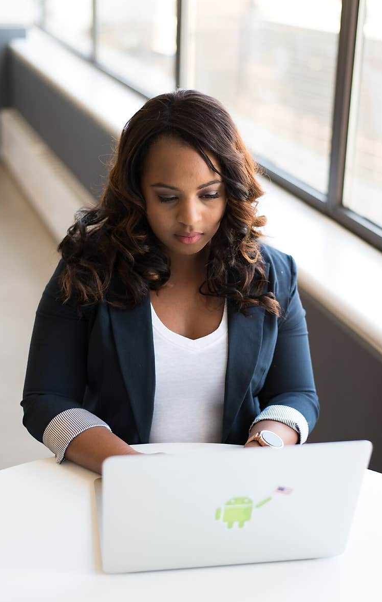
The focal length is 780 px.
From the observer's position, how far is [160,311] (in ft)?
4.95

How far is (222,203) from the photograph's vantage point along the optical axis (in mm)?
1430

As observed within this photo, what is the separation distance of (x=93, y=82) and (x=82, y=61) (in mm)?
708

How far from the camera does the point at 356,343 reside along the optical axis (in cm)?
192

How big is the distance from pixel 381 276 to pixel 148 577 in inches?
51.1

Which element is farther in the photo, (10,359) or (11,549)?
(10,359)

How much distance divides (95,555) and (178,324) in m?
0.53

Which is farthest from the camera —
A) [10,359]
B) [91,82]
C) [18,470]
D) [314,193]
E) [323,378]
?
[91,82]

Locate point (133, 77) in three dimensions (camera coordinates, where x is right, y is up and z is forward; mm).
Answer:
(-337, 1318, 4596)

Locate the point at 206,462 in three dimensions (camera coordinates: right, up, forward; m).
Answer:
(0.02, -0.20, 0.94)

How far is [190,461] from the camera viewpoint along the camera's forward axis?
36.8 inches

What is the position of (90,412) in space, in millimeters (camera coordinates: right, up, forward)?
(-190, -210, 1459)

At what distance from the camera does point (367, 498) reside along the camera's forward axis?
1.26 m

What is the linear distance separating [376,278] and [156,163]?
3.10 ft

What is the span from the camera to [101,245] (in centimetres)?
149

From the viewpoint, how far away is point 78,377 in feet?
4.87

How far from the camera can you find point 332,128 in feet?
8.13

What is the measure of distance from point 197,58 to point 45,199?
1.50m

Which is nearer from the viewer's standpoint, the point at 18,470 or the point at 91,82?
the point at 18,470

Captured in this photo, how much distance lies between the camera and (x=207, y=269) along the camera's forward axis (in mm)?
1533

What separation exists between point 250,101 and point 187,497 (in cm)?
259

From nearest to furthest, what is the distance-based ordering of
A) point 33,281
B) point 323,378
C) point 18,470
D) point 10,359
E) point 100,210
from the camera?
point 18,470
point 100,210
point 323,378
point 10,359
point 33,281

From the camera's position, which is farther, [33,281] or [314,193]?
[33,281]
